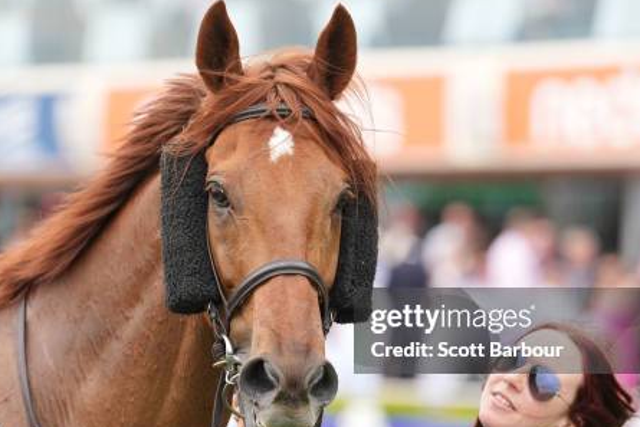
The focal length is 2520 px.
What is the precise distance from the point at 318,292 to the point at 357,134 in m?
0.55

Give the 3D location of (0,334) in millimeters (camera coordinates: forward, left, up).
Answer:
(5861, 743, -281)

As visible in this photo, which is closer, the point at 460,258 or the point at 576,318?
the point at 576,318

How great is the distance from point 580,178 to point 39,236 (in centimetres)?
1678

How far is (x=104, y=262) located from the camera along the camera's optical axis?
19.1ft

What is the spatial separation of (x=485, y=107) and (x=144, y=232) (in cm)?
1660

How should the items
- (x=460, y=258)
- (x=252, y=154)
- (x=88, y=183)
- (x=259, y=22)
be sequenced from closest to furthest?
(x=252, y=154) < (x=88, y=183) < (x=460, y=258) < (x=259, y=22)

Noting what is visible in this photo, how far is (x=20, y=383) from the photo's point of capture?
5642 millimetres

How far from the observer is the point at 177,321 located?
5540 mm

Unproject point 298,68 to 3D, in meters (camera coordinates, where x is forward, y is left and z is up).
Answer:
(5.64, 0.05, 0.32)

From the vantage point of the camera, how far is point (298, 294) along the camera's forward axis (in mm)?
4901

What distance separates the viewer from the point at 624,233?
2207cm

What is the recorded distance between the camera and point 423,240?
23410 millimetres

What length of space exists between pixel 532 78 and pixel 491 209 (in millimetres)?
2170

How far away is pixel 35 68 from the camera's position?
28.8 meters

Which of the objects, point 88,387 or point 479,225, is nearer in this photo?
point 88,387

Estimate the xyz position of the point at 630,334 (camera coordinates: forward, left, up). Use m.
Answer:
(6.65, -0.82, -0.32)

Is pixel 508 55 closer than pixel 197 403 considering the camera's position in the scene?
No

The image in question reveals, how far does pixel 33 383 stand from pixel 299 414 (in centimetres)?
109

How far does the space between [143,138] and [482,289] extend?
0.88m

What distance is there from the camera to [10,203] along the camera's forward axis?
96.3 feet

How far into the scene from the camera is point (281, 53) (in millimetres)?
5752

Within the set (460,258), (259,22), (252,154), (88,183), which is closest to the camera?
(252,154)
